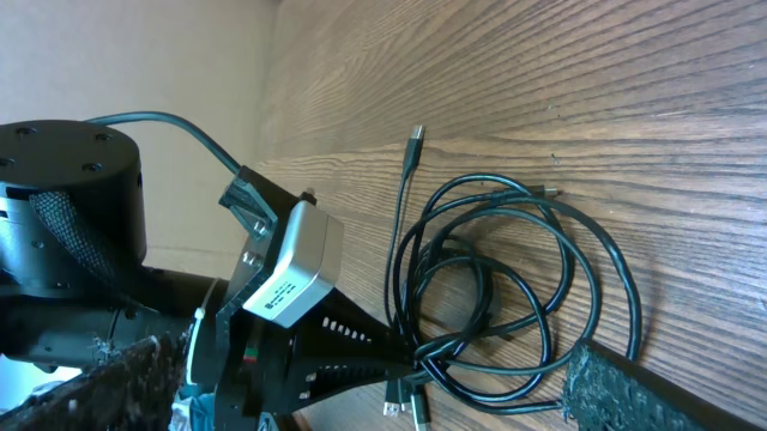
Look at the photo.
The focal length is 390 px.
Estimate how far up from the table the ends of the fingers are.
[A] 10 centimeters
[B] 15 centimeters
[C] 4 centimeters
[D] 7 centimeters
B
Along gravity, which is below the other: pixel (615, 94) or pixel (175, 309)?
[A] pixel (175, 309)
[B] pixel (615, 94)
B
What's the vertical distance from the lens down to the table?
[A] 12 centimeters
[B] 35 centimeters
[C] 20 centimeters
C
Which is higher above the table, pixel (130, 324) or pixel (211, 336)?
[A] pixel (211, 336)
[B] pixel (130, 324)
B
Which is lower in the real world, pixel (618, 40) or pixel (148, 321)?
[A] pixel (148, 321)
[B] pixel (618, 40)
B
